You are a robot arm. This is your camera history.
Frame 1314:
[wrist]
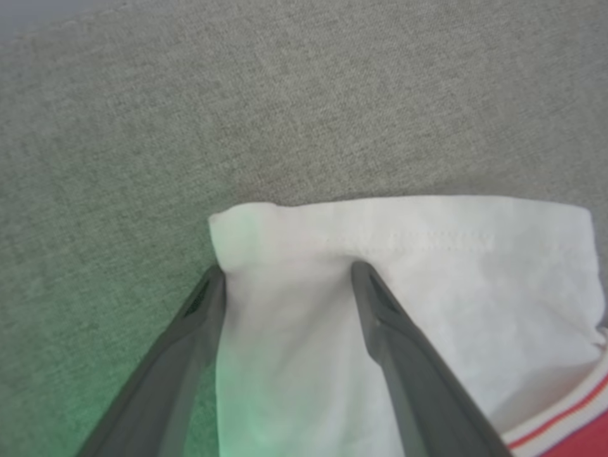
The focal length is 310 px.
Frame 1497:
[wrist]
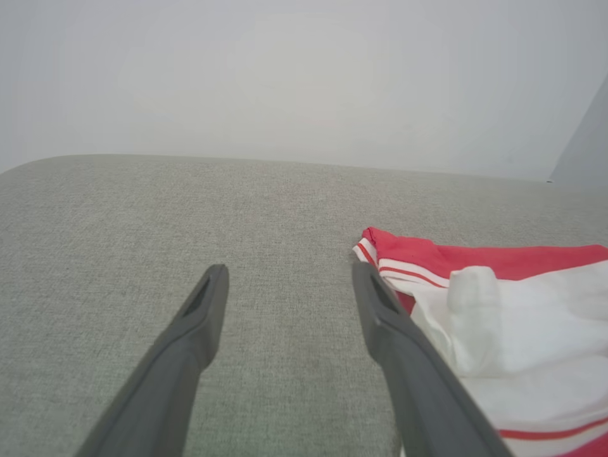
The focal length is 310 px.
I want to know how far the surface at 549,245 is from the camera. 0.252 m
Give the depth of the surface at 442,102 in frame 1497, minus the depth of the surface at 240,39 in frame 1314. 0.465 m
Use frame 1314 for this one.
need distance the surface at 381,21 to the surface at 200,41 0.065 m
